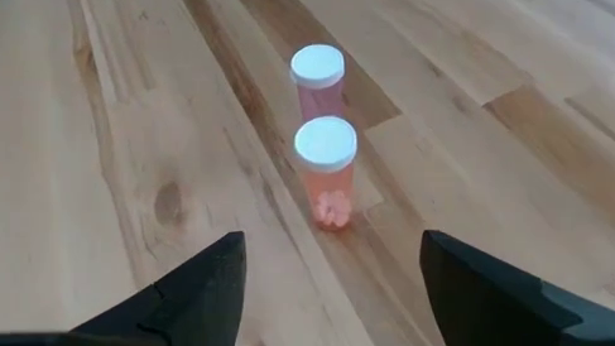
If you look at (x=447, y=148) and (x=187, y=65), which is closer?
(x=447, y=148)

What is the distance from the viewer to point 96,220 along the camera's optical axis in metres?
0.237

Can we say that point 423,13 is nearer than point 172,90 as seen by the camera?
No

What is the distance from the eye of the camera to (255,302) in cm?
19.9

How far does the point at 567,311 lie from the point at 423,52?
10.20 inches

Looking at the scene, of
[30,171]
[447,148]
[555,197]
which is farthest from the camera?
[30,171]

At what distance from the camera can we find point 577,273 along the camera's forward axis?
19.1 centimetres

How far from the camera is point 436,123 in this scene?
0.836 ft

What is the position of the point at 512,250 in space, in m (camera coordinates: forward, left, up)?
(0.201, -0.100, -0.038)

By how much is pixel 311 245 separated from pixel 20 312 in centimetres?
15.5

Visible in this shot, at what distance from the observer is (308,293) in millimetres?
199

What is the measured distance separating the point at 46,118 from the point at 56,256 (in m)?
0.124

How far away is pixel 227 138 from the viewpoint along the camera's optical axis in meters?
0.266

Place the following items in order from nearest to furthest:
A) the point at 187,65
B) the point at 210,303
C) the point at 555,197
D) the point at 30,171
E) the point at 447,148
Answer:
the point at 210,303, the point at 555,197, the point at 447,148, the point at 30,171, the point at 187,65

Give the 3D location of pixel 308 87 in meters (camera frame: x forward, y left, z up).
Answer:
(0.203, -0.001, 0.042)

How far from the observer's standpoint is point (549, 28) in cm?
29.7

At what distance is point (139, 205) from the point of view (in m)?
0.241

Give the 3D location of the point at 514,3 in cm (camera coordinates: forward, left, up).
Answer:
(31.9, -16.1, 13.2)

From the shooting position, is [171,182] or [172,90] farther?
[172,90]

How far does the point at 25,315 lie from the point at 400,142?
0.226 m

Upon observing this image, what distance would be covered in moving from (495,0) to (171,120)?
10.43 inches

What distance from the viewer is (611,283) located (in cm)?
18.7

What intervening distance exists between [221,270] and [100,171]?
0.701 ft
